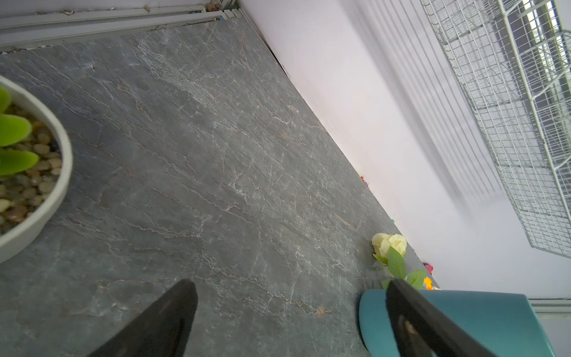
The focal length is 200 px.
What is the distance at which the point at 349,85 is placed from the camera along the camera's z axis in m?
0.474

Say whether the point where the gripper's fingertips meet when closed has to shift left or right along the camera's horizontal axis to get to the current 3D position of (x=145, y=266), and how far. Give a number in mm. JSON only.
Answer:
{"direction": "left", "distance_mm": 125}

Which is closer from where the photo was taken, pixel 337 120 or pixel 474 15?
pixel 474 15

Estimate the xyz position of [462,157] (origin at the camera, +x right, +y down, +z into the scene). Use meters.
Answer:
(0.430, -0.042, 0.494)

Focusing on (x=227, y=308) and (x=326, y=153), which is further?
(x=326, y=153)

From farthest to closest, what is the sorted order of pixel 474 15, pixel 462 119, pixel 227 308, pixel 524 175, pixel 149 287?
pixel 462 119 → pixel 524 175 → pixel 474 15 → pixel 227 308 → pixel 149 287

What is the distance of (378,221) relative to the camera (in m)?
0.549

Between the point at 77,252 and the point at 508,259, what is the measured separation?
972 millimetres

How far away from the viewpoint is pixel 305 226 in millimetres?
337

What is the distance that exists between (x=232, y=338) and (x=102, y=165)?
7.79 inches

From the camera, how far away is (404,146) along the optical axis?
0.518 meters

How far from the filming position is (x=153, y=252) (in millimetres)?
183

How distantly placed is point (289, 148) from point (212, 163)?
0.536 ft

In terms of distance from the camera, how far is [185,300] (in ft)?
0.284

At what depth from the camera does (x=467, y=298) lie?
0.881 feet

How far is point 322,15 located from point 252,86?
212 mm

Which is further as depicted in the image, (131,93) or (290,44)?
(290,44)

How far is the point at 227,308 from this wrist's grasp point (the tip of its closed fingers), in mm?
153

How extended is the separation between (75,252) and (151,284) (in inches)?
2.32

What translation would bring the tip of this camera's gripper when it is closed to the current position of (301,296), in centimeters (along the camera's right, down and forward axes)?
(1.9, 10.7, 18.4)

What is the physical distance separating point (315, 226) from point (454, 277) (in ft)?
2.351

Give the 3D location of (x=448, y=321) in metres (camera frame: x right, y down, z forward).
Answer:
(0.053, 0.045, 0.067)

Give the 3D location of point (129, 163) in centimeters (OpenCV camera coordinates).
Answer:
(-15.4, -1.1, 19.4)

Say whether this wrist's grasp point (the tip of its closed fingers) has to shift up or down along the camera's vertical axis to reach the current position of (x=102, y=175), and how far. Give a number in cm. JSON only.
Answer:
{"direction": "up", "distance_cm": 5.1}

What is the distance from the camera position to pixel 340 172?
19.34 inches

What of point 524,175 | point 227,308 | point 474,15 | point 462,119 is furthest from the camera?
point 462,119

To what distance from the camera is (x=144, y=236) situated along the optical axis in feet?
0.598
